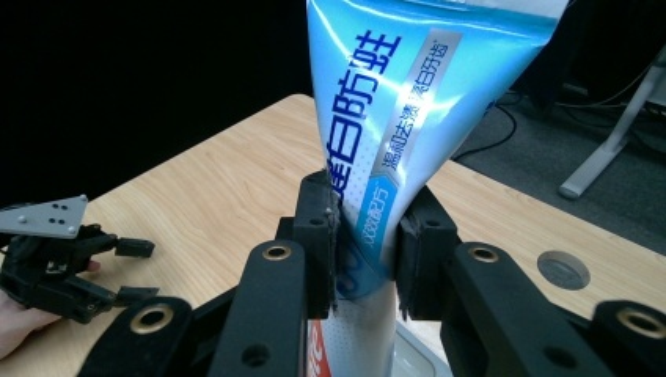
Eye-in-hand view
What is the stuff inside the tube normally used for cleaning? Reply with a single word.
Teeth
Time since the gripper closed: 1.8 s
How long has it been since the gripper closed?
It has been 1.8 s since the gripper closed.
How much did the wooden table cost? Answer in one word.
Unknown
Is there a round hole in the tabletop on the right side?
Yes, there is a round hole in the tabletop on the right.
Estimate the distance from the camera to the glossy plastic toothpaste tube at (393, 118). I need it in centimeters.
about 7.9 centimeters
